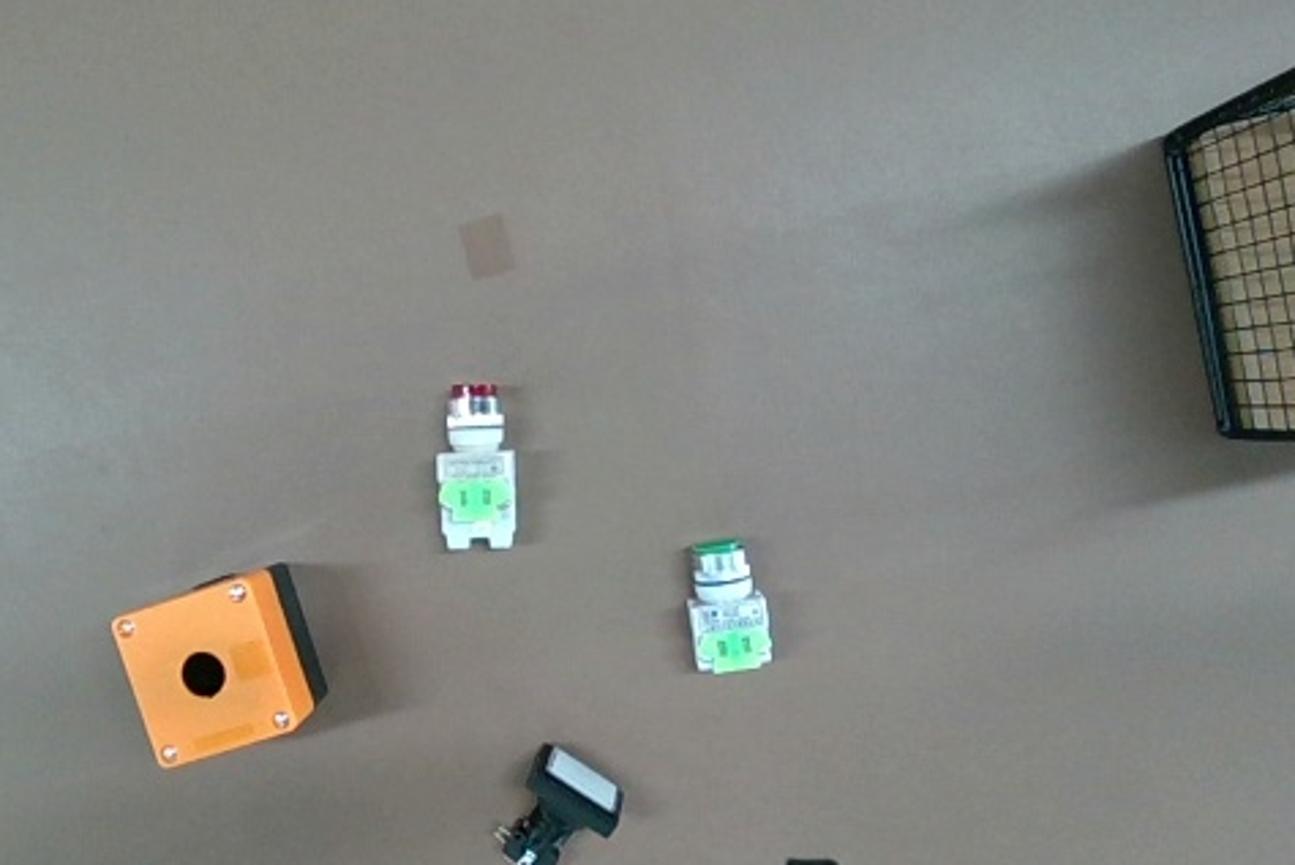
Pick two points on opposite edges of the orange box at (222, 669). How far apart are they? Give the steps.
Real size ≈ 7.8 cm
Endpoints: (196, 589), (248, 744)
Size in pixels = sqrt((248 - 196)^2 + (744 - 589)^2) = 163 px
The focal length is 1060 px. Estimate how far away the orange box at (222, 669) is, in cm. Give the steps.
Depth = focal length * real size / size in pixels = 1060 * 7.8 / 163 = 50.7 cm
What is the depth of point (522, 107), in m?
0.537
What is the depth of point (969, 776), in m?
0.551
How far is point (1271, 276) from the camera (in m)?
0.517
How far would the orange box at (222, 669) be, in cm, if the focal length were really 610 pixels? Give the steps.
Depth = focal length * real size / size in pixels = 610 * 7.8 / 163 = 29.2 cm
